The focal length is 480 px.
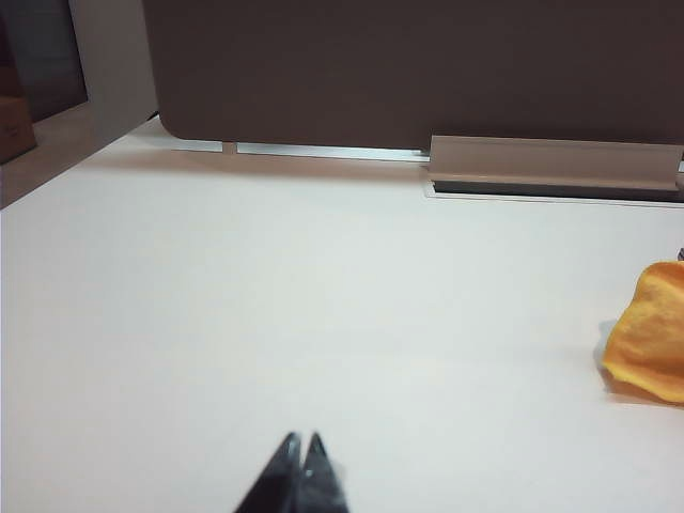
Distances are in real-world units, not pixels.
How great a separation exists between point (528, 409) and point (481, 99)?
0.537 metres

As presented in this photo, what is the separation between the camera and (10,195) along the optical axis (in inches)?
88.77

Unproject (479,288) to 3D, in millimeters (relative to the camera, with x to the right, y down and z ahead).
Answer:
(119, 28, 451)

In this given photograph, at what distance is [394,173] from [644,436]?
51.0 centimetres

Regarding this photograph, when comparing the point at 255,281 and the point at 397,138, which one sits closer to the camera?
the point at 255,281

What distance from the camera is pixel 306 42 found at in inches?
27.59

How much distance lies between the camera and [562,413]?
0.318 m

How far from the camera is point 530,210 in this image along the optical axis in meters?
0.626

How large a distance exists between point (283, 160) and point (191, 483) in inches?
22.88

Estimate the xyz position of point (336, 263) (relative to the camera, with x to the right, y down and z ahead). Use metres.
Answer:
(-0.015, 0.006, 0.485)

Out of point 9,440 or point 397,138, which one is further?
point 397,138

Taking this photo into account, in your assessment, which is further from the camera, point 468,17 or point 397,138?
point 397,138

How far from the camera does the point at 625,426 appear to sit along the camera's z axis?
30.9 centimetres

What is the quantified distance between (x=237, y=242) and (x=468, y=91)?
0.429m

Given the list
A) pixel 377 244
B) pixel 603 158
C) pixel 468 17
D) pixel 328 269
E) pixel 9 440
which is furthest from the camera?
pixel 603 158

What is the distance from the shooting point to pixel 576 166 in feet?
2.403

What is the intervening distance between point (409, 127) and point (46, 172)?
243.3 centimetres

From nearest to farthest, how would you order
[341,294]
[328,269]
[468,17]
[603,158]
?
1. [341,294]
2. [328,269]
3. [468,17]
4. [603,158]

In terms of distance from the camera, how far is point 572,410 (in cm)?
31.9

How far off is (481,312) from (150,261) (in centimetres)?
31.9

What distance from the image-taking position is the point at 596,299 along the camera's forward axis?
0.440m

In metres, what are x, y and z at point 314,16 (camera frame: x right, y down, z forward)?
(-0.051, -0.338, 0.683)

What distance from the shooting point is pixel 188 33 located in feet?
2.311
